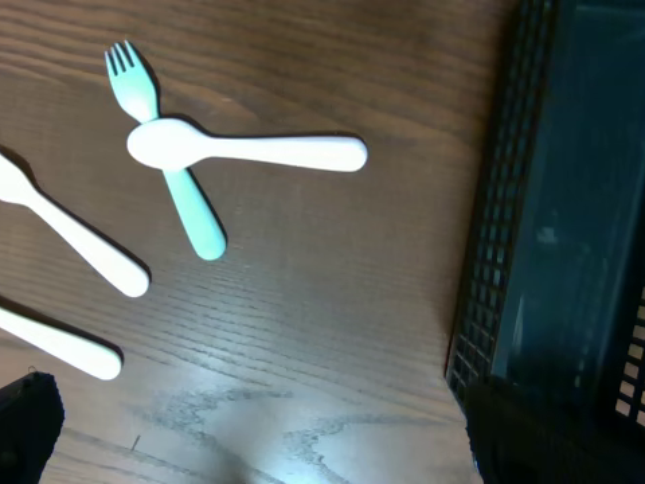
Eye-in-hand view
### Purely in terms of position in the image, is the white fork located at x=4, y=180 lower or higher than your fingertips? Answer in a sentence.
In the image, the white fork located at x=4, y=180 appears higher than the fingertips.

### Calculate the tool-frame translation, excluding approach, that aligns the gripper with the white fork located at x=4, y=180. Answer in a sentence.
It's 178mm left and 22mm down.

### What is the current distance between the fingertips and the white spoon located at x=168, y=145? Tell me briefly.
approx 228mm

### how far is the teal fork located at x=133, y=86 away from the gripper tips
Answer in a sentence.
It measures 251mm.

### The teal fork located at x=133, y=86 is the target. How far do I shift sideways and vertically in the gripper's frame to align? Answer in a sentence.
It's 83mm left and 38mm up in the gripper's frame.

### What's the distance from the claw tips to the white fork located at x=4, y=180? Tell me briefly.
284mm.

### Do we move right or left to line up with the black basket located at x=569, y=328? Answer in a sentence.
That's right.

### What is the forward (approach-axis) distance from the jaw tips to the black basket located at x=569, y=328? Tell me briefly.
Still 162mm.

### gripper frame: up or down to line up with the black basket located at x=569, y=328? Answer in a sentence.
Go down.

